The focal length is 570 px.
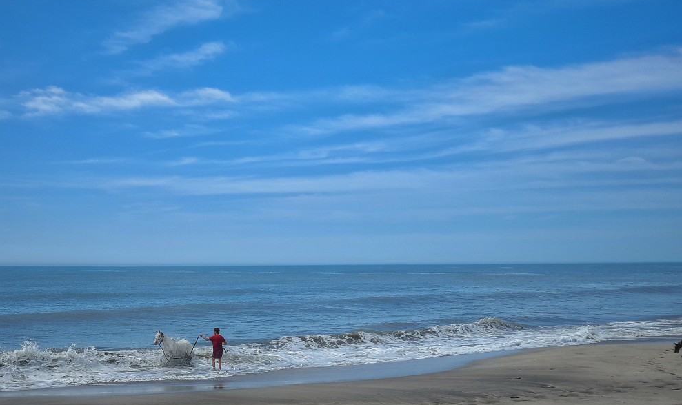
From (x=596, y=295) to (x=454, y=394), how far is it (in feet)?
151

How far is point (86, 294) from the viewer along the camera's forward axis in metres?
55.3

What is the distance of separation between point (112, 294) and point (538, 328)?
41.0 metres

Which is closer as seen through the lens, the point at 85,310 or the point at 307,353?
the point at 307,353

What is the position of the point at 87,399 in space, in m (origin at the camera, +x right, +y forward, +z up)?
(-5.75, 12.58, -4.49)

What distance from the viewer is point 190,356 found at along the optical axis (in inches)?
720

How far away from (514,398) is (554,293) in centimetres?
4838

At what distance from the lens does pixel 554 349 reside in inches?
846

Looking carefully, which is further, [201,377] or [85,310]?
[85,310]

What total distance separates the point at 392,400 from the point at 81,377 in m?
9.52

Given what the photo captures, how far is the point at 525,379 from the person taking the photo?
15010 mm

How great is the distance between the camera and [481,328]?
29.2 meters

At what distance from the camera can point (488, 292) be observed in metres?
59.4

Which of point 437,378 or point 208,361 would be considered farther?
point 208,361

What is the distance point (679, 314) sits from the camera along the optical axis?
3670 cm

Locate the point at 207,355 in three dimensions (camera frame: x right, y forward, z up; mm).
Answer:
(-4711, 19794, -5417)

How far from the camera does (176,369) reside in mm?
17712

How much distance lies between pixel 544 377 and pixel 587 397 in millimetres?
2789

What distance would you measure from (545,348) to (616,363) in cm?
492

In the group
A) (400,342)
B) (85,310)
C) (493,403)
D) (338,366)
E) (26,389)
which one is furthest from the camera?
(85,310)

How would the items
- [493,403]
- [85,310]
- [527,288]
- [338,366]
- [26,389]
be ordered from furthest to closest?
[527,288] > [85,310] > [338,366] > [26,389] > [493,403]

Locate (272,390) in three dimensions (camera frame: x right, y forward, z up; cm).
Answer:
(-171, 1404, -467)

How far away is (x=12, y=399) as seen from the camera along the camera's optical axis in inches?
499
